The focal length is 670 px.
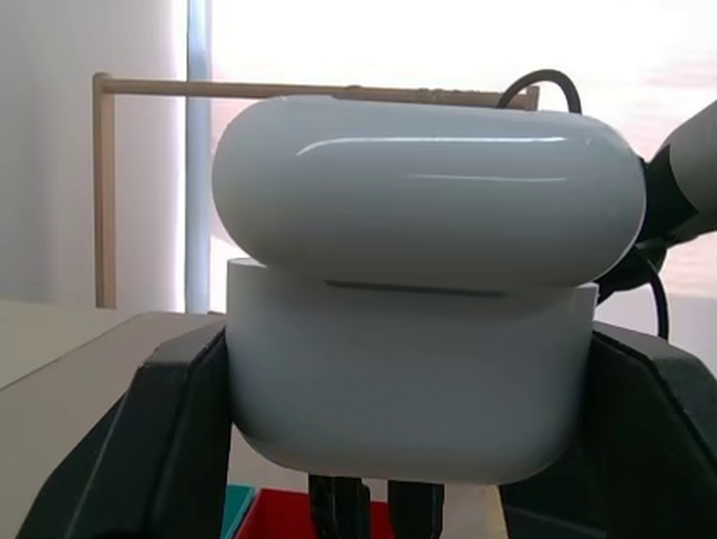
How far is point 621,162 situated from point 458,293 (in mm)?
25

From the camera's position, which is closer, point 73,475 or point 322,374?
point 73,475

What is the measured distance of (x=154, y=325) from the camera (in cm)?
75.3

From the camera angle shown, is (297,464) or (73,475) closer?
(73,475)

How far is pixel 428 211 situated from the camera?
75 millimetres

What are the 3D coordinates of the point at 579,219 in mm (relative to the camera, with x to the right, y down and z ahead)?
(25, -6, 75)

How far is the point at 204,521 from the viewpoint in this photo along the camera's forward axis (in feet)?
0.251

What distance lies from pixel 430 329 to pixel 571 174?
1.01 inches

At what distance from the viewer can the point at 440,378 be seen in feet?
0.284

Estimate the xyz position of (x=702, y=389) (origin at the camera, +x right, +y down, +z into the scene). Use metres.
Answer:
(0.039, 0.014, 0.074)

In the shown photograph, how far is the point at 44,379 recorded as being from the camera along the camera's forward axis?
55.5 cm

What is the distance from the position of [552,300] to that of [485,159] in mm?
22

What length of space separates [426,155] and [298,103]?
0.055ft

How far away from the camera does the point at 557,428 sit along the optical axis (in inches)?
3.47

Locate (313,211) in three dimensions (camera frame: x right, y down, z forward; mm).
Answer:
(-5, -7, 75)

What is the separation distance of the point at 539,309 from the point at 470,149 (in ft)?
0.077

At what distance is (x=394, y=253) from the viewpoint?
0.077m

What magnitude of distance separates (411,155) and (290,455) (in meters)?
0.044

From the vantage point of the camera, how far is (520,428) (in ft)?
0.285

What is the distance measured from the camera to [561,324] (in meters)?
0.086

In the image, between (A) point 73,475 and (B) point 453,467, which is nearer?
(A) point 73,475
